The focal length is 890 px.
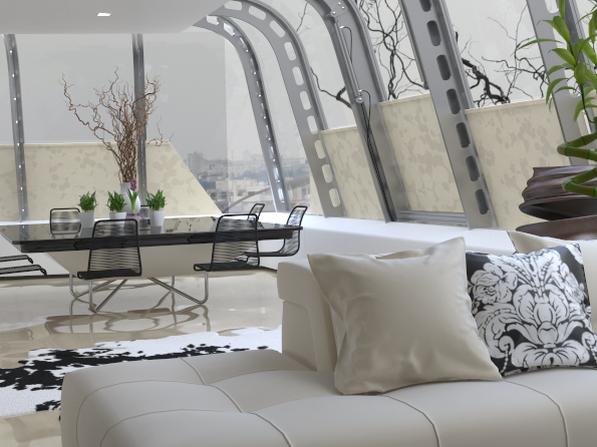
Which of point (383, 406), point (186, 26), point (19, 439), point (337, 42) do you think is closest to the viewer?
point (383, 406)

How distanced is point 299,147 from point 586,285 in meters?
7.92

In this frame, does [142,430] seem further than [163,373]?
No

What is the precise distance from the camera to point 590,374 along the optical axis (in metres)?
3.12

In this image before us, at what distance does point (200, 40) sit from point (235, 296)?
3.77 m

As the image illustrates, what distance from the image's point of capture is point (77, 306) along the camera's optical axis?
8.82 m

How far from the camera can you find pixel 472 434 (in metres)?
2.72

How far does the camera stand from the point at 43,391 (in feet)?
17.1

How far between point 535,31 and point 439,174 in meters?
2.45

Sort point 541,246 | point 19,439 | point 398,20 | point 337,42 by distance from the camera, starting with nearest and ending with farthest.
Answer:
point 541,246 < point 19,439 < point 398,20 < point 337,42

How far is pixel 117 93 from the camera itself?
11.5m

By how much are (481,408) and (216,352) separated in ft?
11.9

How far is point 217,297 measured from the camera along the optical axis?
30.2ft

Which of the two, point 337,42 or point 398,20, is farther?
point 337,42

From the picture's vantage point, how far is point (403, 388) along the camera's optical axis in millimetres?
3088

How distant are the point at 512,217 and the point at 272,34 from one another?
4002mm

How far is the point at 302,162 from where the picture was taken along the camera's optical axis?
11285 millimetres

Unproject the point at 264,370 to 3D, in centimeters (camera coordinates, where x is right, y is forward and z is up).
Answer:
(-13, 344, -56)

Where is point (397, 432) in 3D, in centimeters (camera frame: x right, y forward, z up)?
(29, 265, -61)

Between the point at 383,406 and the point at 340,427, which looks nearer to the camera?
the point at 340,427

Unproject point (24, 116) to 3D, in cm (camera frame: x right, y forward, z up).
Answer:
(-352, 1143, 138)

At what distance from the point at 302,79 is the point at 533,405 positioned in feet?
26.0

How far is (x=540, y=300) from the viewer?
3248 mm
